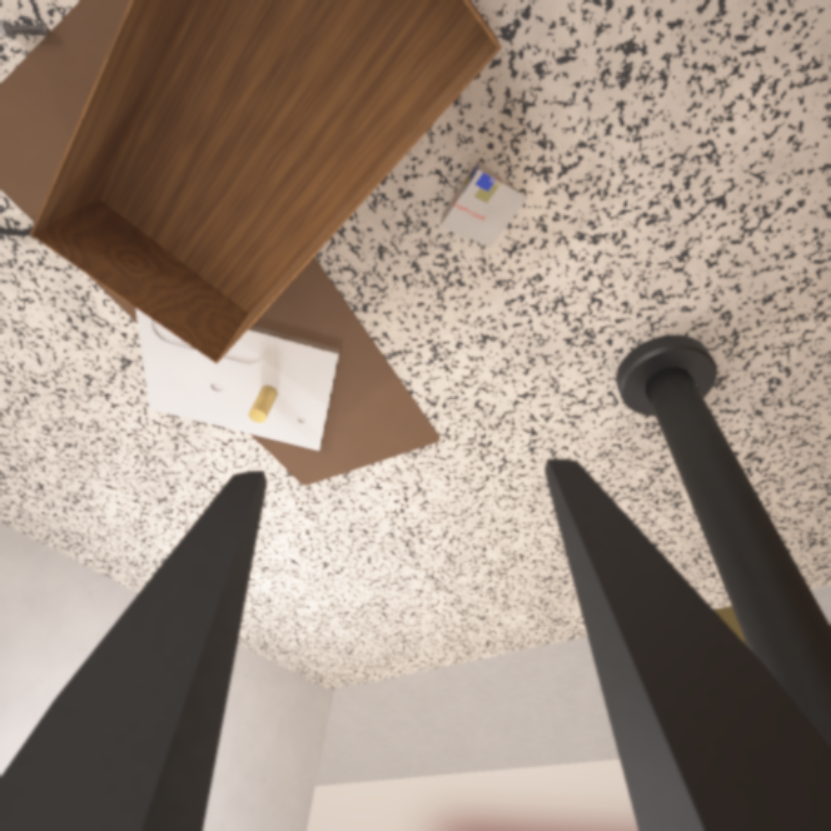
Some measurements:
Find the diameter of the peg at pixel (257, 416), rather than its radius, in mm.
20
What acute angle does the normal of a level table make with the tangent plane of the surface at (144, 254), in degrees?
0
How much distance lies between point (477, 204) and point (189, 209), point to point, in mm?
250
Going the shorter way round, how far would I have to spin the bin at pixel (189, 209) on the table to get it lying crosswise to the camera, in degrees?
45
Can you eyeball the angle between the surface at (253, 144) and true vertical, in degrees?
90
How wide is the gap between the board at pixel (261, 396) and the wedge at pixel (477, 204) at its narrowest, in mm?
175
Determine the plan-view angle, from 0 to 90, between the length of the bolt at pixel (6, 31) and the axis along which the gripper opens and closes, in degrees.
3
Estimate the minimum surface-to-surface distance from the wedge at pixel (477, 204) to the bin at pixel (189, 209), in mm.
51
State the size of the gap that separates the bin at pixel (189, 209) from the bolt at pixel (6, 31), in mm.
65
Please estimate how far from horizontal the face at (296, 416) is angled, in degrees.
3
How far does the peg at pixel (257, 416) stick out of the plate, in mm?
41
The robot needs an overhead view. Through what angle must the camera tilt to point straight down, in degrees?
42
